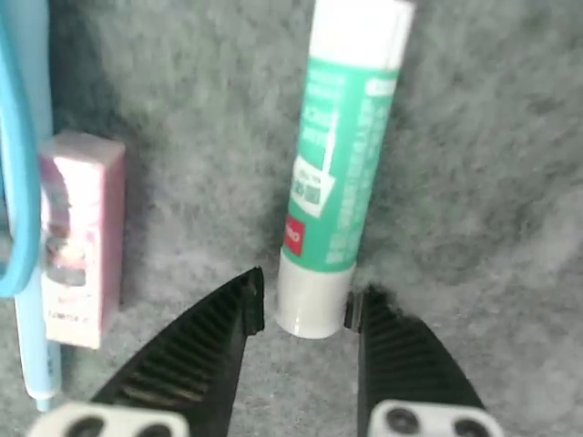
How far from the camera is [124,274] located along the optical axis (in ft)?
0.41

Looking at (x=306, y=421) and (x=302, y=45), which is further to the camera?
(x=306, y=421)

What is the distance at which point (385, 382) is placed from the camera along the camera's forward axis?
0.282ft

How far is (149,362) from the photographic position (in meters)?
0.09

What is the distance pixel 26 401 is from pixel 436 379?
5.94 inches

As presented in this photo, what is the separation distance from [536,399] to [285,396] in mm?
89

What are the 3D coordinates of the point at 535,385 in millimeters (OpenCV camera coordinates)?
(81, 57, 142)

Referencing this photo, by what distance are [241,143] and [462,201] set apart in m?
0.06

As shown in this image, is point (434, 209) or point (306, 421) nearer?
point (434, 209)

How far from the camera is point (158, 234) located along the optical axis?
0.12m

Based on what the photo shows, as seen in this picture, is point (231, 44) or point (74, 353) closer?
point (231, 44)

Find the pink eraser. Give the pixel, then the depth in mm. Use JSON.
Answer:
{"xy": [77, 236], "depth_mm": 102}

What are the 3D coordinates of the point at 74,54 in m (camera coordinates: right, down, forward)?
(-0.054, -0.039, 0.099)

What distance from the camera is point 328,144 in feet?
0.30

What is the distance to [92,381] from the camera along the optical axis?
0.15 m

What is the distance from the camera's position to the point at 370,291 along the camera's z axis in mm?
123

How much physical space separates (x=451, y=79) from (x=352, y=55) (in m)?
0.03

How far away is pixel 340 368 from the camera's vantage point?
0.461 ft
